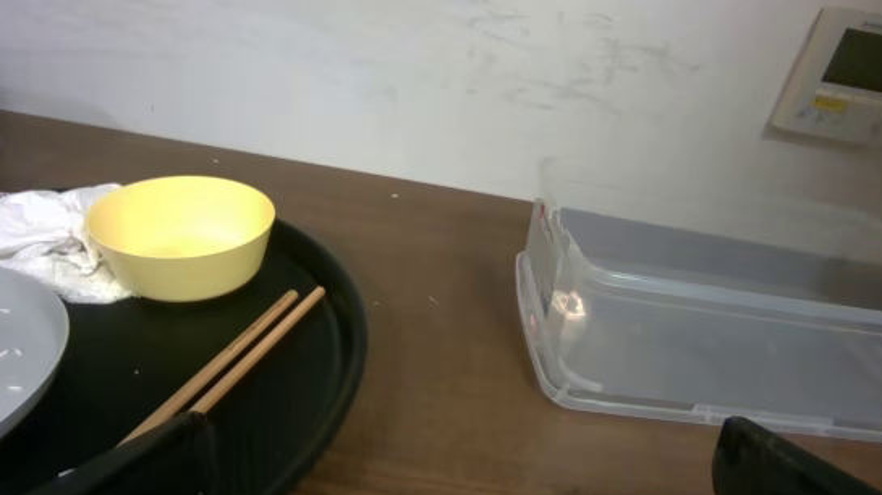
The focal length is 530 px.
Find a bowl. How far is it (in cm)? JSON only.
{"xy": [180, 227], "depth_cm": 41.0}
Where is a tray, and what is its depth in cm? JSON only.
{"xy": [144, 342], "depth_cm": 32.3}
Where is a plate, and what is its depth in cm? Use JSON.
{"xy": [7, 313], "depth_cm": 31.6}
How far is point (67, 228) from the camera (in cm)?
34.7
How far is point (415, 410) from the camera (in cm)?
32.0
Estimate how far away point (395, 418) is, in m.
0.311
